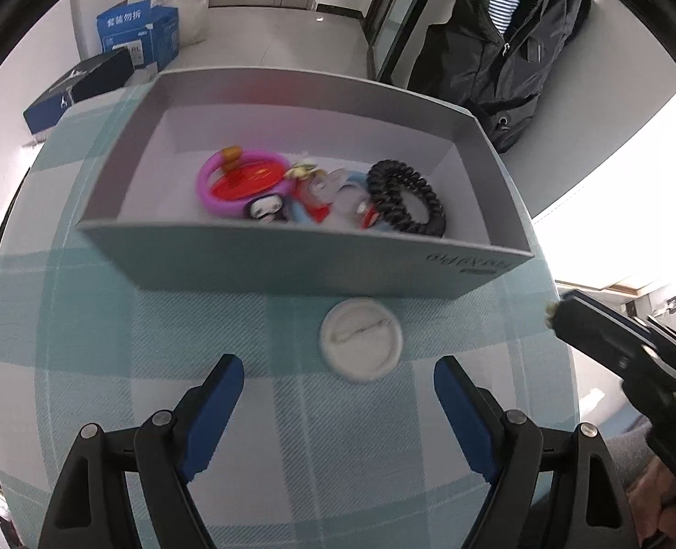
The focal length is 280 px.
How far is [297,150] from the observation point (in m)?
0.164

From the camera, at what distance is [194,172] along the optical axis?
0.146 meters

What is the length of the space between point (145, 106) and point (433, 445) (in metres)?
0.222

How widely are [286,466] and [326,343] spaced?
62mm

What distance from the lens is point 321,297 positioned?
14.1 cm

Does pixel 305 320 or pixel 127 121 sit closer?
pixel 127 121

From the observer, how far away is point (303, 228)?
80 millimetres

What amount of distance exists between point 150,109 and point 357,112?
0.111 metres

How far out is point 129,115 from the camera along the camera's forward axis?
82 millimetres

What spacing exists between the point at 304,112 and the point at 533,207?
40.4 cm

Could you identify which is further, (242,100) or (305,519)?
(242,100)

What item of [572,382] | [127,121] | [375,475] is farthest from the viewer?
[572,382]

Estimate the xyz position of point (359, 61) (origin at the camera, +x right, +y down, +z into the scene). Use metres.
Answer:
(0.106, -1.057, 1.108)

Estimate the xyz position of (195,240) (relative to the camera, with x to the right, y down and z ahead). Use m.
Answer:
(-0.045, -0.011, 0.080)

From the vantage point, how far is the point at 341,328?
0.441 feet

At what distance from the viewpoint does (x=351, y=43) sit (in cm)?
121.2

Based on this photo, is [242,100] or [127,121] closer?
[127,121]

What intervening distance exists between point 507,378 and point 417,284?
0.094m

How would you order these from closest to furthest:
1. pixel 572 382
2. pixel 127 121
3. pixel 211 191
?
1. pixel 127 121
2. pixel 211 191
3. pixel 572 382

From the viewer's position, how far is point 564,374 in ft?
0.522

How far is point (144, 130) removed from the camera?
9.8 centimetres

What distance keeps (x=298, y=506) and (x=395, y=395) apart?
0.074m

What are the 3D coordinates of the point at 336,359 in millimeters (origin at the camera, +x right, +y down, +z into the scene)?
(-1, 39, 128)
